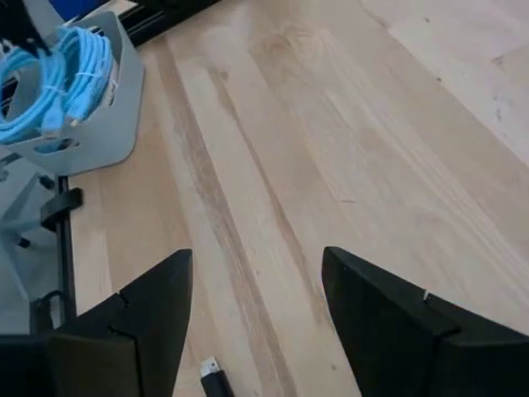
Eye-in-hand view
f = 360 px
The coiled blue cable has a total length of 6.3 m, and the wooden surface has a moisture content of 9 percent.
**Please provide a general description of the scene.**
A wooden surface with a light grain fills most of the view, and the two black fingers of a gripper extend in from the lower edge. A grey bin holding coiled light blue cable stands at the upper left. A black object with a metal USB connector lies near the bottom, close to the left finger.

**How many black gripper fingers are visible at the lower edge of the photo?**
There are two black gripper fingers visible.

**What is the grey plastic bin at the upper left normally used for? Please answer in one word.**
Storage

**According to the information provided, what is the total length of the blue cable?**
6.3 m

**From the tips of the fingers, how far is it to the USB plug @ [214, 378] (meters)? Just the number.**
0.199

